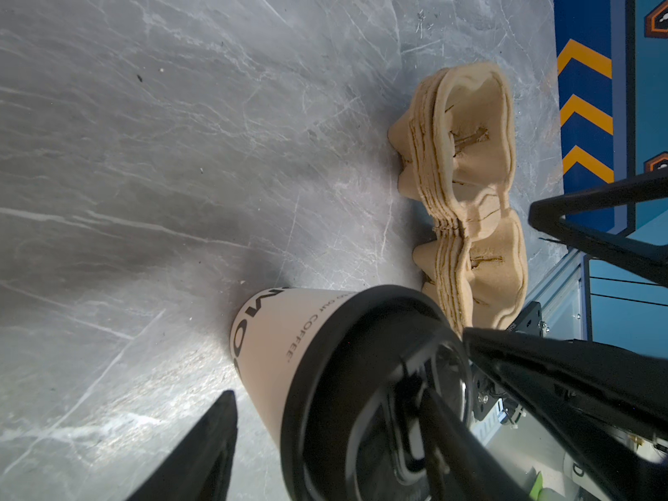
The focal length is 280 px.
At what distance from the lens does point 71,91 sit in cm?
13.2

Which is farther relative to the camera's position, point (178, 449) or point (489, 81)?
point (489, 81)

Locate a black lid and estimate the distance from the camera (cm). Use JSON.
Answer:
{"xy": [354, 390], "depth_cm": 8.7}

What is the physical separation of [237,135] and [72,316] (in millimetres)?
127

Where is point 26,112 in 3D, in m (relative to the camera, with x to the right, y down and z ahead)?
(-0.140, -0.059, 0.124)

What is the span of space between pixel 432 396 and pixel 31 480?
0.631 ft

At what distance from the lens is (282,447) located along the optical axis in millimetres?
90

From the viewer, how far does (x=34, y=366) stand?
0.132m

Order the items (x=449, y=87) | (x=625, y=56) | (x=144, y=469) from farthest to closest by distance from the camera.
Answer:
(x=625, y=56)
(x=449, y=87)
(x=144, y=469)

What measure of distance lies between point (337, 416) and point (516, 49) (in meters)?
0.481

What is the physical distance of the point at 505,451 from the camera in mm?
433

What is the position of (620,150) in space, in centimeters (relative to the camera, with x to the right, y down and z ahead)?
(48.3, -15.8, 47.9)

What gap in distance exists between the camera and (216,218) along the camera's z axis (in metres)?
0.174

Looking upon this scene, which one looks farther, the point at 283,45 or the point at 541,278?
the point at 541,278

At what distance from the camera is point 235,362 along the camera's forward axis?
171 mm

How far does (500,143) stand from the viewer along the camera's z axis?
0.243 metres

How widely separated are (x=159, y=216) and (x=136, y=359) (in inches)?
2.99

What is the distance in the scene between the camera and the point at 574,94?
0.498 metres
